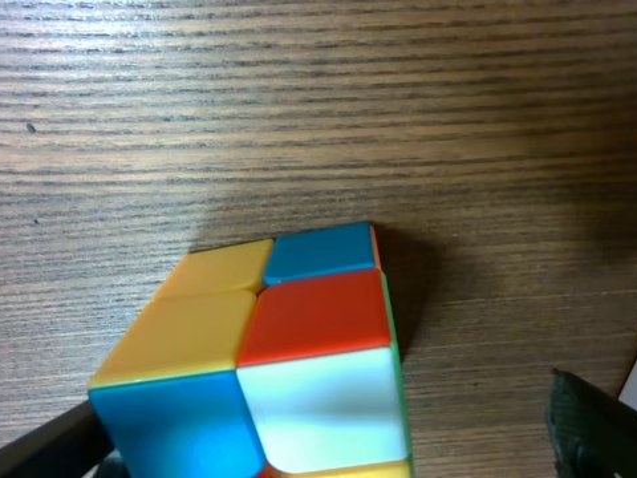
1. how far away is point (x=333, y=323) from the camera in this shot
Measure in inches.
About 2.8 inches
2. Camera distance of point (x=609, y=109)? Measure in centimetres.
About 9.4 centimetres
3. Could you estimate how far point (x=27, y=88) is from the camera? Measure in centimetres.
About 10.3 centimetres
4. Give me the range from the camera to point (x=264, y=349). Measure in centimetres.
About 6.9 centimetres
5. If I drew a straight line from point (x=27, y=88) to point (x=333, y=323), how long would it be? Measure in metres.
About 0.089 metres
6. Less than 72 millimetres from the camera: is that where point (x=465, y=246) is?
Nope
